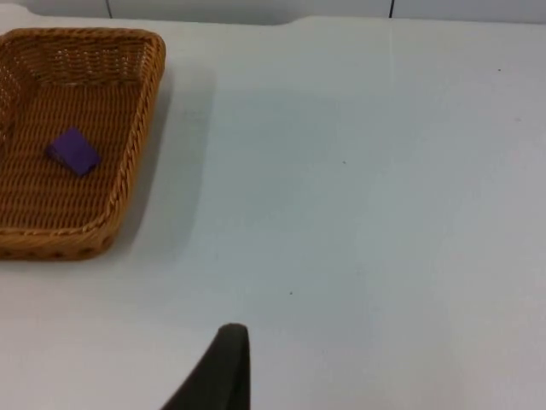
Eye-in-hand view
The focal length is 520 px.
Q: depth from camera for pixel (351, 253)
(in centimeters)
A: 46.8 cm
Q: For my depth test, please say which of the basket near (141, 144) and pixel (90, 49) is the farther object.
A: pixel (90, 49)
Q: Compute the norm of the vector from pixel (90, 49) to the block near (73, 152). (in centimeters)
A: 14.7 cm
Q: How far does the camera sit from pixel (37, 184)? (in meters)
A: 0.518 m
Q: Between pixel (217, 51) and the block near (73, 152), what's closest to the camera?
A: the block near (73, 152)
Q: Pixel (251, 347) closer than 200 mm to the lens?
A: no
